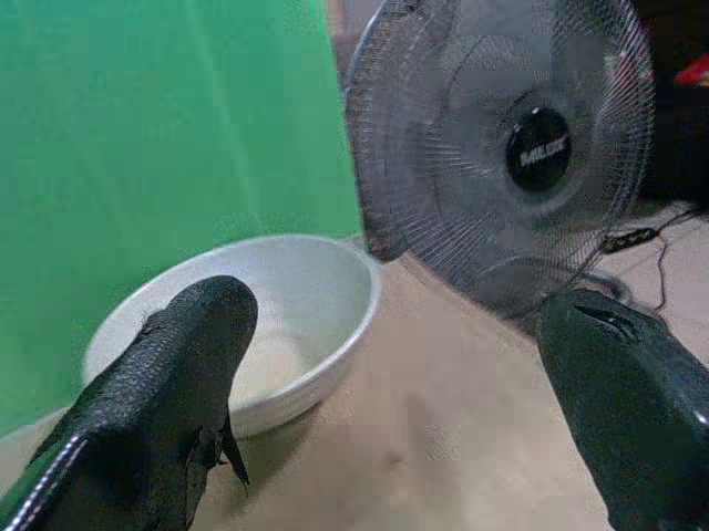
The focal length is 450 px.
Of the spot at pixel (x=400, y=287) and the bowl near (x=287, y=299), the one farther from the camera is the spot at pixel (x=400, y=287).
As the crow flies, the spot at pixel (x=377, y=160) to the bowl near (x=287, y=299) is 22 centimetres.
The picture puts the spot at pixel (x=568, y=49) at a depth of 50 centimetres.
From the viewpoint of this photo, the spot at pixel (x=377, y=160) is 46 centimetres away.
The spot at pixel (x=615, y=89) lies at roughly 53 centimetres from the camera.
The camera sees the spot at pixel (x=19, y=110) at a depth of 23 centimetres.
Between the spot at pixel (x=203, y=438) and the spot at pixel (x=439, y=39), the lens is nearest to the spot at pixel (x=203, y=438).
